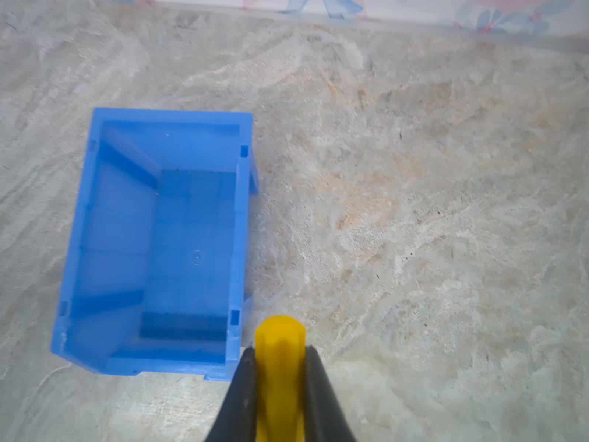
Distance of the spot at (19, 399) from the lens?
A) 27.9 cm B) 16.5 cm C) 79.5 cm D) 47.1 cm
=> A
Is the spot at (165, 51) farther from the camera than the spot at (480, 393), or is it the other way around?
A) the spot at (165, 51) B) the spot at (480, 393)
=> A
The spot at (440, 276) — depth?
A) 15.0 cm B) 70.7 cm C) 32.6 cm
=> C
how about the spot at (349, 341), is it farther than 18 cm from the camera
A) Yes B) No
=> A
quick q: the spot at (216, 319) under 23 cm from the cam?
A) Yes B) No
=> B
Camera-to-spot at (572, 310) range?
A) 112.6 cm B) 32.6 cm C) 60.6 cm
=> B
